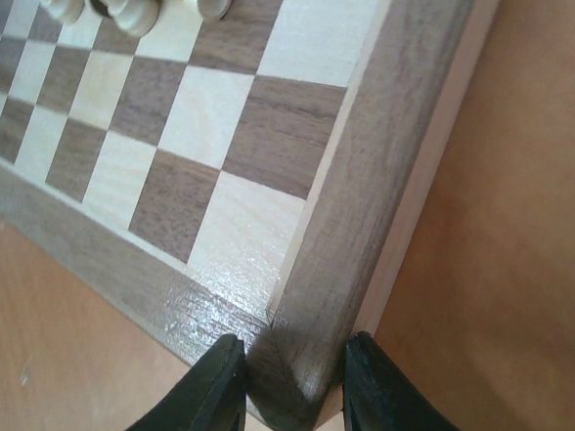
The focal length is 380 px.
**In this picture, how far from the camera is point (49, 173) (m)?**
approx. 0.163 m

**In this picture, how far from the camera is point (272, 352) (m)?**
approx. 0.091 m

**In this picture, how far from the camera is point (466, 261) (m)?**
approx. 0.097 m

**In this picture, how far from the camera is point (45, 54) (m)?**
approx. 0.186 m

